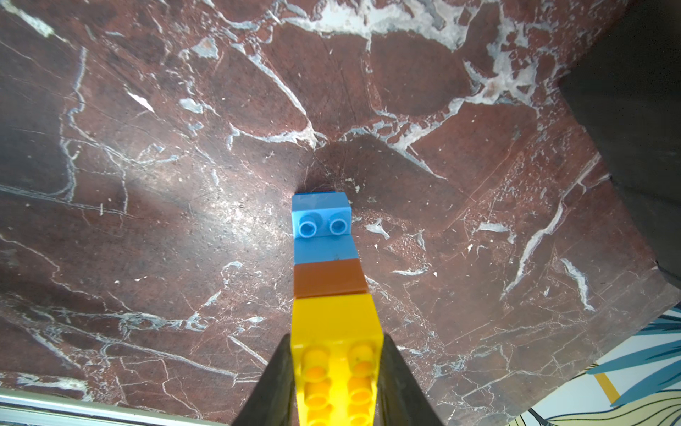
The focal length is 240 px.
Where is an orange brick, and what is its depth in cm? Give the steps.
Pixel: (337, 277)
Endpoints: (293, 281), (363, 275)
Span in the image = sqrt((363 - 293)**2 + (281 - 275)**2) = 70 px
Real span ~ 3.0 cm
Distance = focal length * real span / span in the image = 240 * 3.0 / 70 = 10.3 cm
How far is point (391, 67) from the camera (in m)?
0.154
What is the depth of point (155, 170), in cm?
15.9
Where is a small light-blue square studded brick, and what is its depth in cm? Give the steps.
Pixel: (320, 210)
Endpoints: (291, 216), (351, 213)
Span in the image = sqrt((351 - 291)**2 + (216 - 213)**2) = 60 px
Real span ~ 3.1 cm
Distance = focal length * real span / span in the image = 240 * 3.1 / 60 = 12.4 cm
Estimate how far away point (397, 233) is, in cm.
21.1
